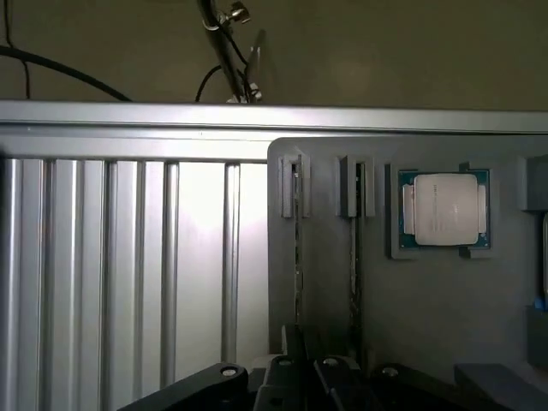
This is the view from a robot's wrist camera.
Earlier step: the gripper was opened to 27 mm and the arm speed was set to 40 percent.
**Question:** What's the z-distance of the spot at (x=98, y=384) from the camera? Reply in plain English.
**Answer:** Around 8.5 in.

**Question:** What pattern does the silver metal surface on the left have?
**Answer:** It has parallel ridges and grooves running up and down the image.

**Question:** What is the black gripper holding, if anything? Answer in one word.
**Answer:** Nothing

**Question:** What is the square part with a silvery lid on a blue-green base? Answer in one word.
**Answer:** Processor

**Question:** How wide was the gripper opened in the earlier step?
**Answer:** 27 mm

